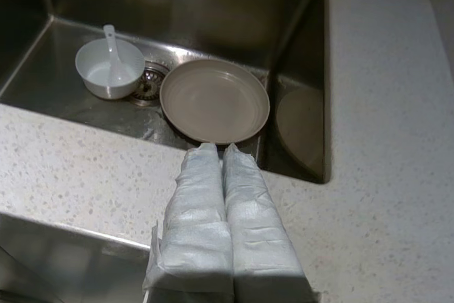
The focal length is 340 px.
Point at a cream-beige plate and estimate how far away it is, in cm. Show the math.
Location: (213, 96)
Edge pixels: (160, 94), (269, 109)
Apparent size = √((269 - 160)² + (109 - 94)²) = 110 px
Physical size ≈ 19.8 cm
Distance from the camera = focal length × physical size / apparent size = 340 × 19.8 / 110 = 61.2 cm
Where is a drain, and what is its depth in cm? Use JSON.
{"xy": [144, 96], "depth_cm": 63.1}
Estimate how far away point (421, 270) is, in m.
0.284
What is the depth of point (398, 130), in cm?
36.5
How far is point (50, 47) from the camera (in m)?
0.645
